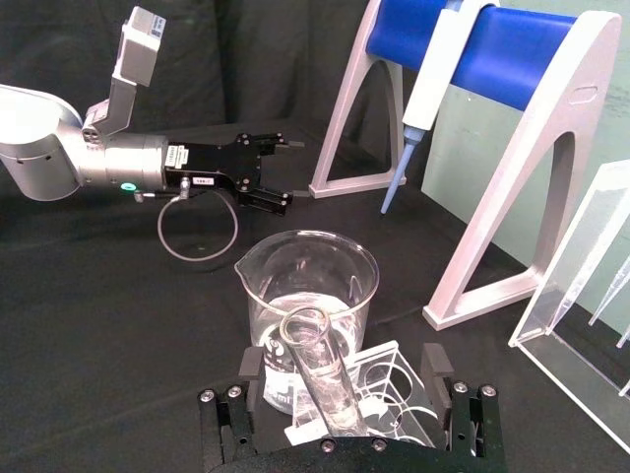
1. What's the depth to the surface at (x=115, y=70)?
11.7 inches.
2. What's the depth to the surface at (x=490, y=309)?
16.0 inches.
3. What's the depth to the surface at (x=44, y=337)?
13.7 inches.
4. What's the depth to the surface at (x=492, y=144)?
31.8 inches.
